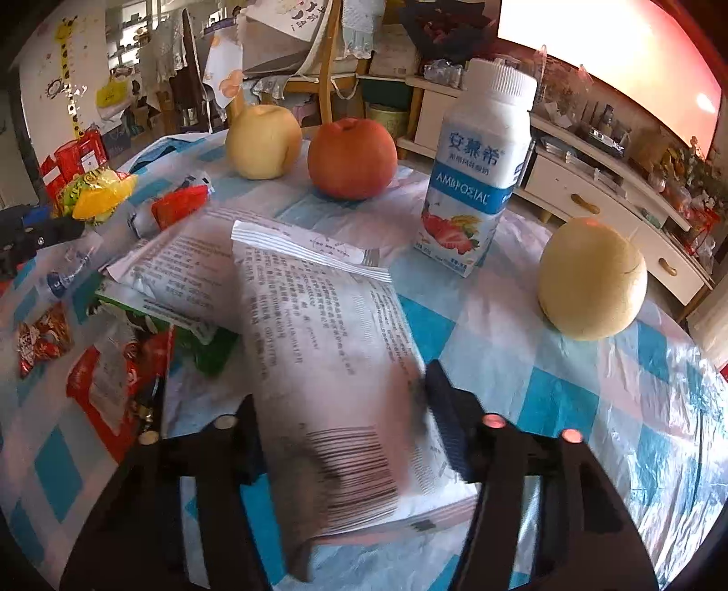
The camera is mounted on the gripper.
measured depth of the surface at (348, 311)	116 mm
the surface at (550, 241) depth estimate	151 mm
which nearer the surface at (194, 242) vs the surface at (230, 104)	The surface at (194, 242)
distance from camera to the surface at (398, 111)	1163 mm
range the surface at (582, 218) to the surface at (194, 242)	232 mm
